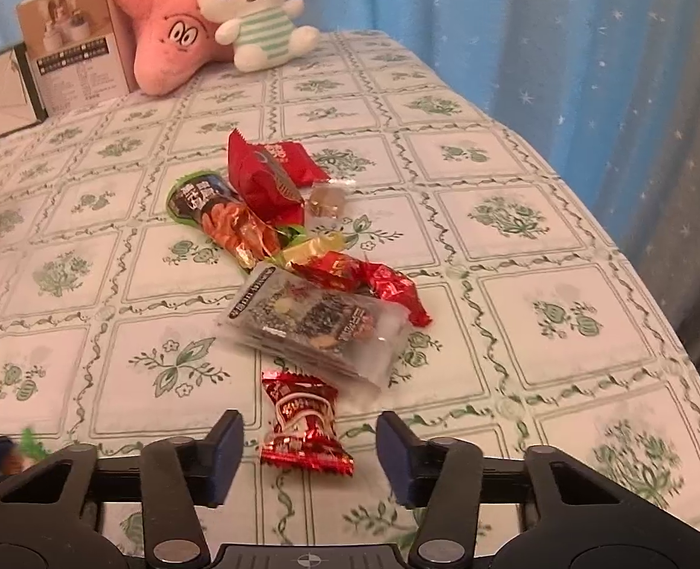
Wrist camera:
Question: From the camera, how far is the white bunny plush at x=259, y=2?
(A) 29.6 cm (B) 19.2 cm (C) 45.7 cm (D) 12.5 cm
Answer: C

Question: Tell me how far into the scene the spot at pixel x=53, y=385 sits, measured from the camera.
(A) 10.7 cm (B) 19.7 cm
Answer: B

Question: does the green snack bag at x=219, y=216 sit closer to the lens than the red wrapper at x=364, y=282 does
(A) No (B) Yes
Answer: A

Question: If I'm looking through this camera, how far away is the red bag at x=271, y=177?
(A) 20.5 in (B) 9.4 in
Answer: B

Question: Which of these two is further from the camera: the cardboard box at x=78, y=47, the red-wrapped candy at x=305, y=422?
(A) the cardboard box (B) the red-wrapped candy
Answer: A

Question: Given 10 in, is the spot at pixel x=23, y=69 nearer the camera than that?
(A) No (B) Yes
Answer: A

